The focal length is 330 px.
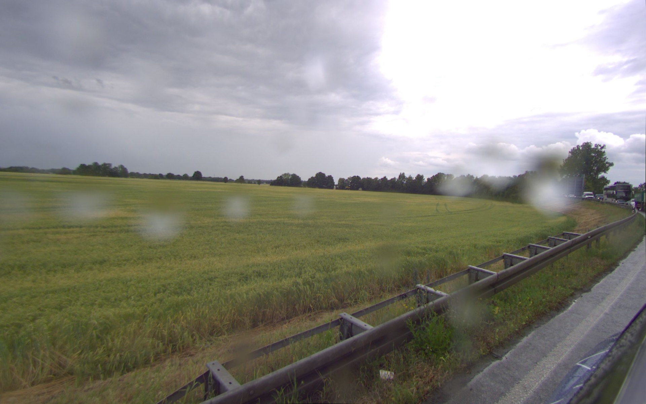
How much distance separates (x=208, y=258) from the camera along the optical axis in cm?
1037

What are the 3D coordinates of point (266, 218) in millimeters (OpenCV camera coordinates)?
(-3732, 1438, 24169)

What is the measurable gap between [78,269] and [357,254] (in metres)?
8.01

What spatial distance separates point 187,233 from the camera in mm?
15631

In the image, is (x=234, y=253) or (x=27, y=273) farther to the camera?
(x=234, y=253)

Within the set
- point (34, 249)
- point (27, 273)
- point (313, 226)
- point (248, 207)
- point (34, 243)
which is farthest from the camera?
point (248, 207)

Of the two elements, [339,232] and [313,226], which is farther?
[313,226]

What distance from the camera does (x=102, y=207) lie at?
2594 centimetres

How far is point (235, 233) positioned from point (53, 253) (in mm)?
7227

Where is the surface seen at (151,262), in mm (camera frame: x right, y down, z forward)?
(-4819, 1787, 9627)

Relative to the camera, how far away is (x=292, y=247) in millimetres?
13350

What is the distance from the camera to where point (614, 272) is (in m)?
6.88

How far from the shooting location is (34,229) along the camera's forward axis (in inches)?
562

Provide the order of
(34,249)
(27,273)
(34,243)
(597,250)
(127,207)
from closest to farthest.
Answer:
(27,273), (597,250), (34,249), (34,243), (127,207)

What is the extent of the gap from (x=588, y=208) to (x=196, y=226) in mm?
76254

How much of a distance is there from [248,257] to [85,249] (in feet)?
17.3

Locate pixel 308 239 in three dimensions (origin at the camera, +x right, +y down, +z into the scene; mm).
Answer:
(-467, 1789, 15187)

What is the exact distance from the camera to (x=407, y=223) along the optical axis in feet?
84.1

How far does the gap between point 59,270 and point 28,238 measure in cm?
573

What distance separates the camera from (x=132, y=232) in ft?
48.5

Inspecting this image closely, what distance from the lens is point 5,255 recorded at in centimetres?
974

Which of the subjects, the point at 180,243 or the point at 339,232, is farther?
the point at 339,232

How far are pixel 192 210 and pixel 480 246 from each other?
22897mm
